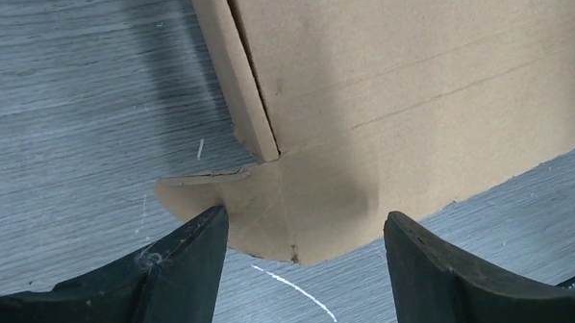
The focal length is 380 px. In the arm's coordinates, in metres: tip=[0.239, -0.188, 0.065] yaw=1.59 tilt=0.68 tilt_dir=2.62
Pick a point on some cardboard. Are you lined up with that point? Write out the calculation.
Cardboard: pixel (402, 73)
Spot straight below the gripper: (302, 212)
Error right in the image ≈ 0.036 m
Error up in the image ≈ 0.053 m
Image right, in the arm's axes = (cos(yaw), sin(yaw)) = (cos(1.59), sin(1.59)) = (-0.019, 1.000)
Image up, in the arm's axes = (-sin(yaw), cos(yaw)) = (-1.000, -0.019)
Move = error right × image right + error up × image up = 0.036 × (-0.019, 1.000) + 0.053 × (-1.000, -0.019) = (-0.054, 0.035) m
Target = tip + move = (0.239, -0.188) + (-0.054, 0.035) = (0.185, -0.153) m
Distance to move = √((-0.054)² + 0.035²) = 0.064 m
Lined up (within 0.02 m)? 0.064 ≥ 0.02, so no
